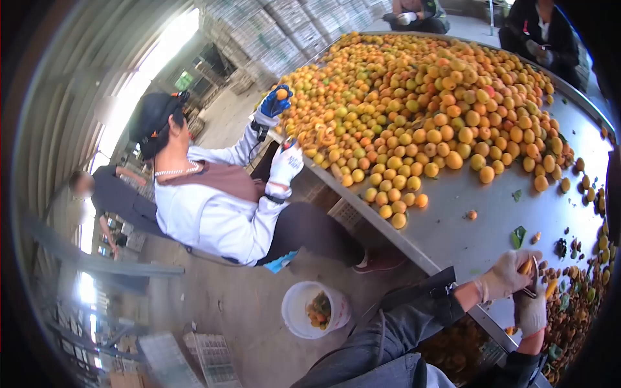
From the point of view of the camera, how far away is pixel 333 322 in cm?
64.6

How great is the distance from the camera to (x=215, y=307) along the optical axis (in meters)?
1.306

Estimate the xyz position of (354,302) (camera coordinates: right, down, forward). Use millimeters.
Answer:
(182, 559, 925)

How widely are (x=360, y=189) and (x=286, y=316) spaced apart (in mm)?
627

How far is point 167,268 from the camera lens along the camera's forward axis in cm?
170.3

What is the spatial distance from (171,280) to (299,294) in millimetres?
1915

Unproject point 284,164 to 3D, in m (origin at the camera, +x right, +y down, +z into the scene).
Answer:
(-0.107, -0.096, 0.596)

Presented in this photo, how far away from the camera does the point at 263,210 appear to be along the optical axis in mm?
579

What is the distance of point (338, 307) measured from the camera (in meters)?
0.689

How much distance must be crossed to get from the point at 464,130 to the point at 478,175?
137 millimetres

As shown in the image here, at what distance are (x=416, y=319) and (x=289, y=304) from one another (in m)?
0.652

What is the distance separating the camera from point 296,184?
1169mm

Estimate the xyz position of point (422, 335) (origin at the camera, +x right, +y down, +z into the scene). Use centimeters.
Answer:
(18.4, 24.9, 25.5)

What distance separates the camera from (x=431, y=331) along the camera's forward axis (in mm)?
254

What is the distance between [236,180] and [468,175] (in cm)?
73.3

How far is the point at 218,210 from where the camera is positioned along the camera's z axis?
1.638ft

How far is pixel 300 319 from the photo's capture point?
788mm
